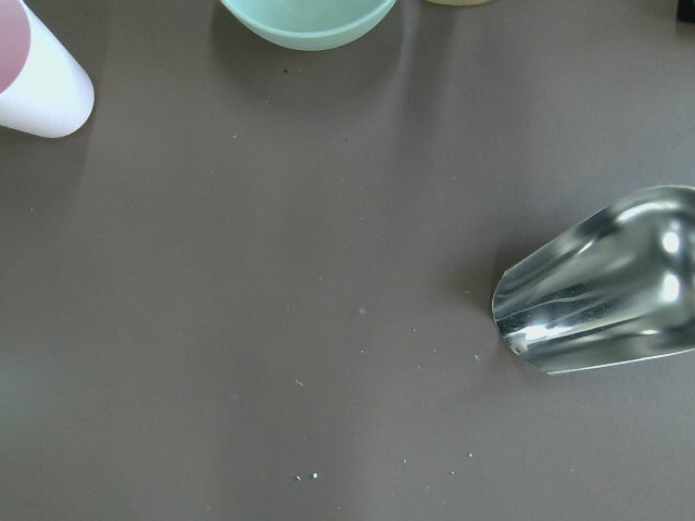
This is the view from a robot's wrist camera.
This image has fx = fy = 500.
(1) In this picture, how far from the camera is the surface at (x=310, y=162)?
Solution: 34.8 cm.
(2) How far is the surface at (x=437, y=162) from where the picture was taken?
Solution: 34.3 cm.
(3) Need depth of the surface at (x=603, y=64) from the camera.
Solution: 34.3 cm.
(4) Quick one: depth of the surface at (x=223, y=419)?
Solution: 33.7 cm.
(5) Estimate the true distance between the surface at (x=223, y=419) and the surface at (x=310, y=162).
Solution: 18.4 cm.
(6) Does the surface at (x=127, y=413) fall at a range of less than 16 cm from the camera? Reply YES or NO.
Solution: NO.
